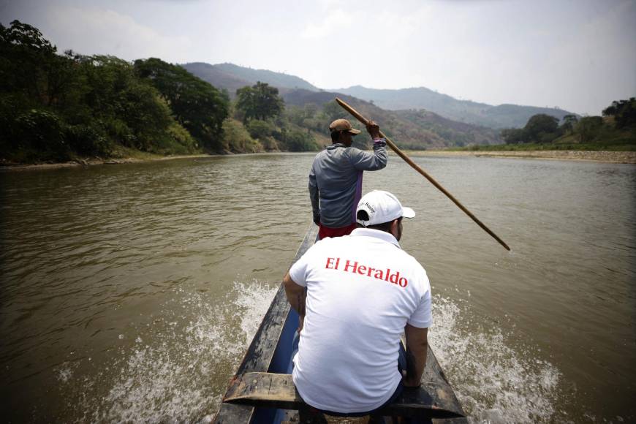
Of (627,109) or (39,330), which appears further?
(627,109)

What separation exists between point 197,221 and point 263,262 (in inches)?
141

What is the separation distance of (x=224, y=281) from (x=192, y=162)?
26.1 meters

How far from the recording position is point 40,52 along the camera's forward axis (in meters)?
20.3

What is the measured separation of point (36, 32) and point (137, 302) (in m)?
28.7

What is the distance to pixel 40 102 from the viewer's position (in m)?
20.2

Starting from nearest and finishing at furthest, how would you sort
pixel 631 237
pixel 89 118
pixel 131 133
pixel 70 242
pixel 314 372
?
pixel 314 372 < pixel 70 242 < pixel 631 237 < pixel 89 118 < pixel 131 133

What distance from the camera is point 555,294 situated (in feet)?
14.7

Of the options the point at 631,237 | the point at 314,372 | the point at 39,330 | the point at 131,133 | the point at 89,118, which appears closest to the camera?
the point at 314,372

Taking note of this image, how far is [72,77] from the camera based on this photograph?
71.9 ft

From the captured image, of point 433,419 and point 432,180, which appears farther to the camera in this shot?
point 432,180

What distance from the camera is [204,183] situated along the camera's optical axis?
1455cm

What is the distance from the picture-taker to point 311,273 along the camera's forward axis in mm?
1521

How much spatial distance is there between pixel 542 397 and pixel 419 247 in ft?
12.6

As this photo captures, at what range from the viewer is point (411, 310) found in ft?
4.62

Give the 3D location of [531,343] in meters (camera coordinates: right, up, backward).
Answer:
(2.72, -1.68, -3.40)

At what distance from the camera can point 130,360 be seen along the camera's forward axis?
295cm

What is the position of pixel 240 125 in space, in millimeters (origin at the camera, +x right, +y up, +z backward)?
(-18718, 20828, -64125)

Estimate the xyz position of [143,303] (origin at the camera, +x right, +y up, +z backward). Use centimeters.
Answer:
(-259, -135, -396)

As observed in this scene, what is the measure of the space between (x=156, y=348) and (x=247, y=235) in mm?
3858

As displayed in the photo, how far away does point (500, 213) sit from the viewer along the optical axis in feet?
32.0

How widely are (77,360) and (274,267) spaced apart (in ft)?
9.69
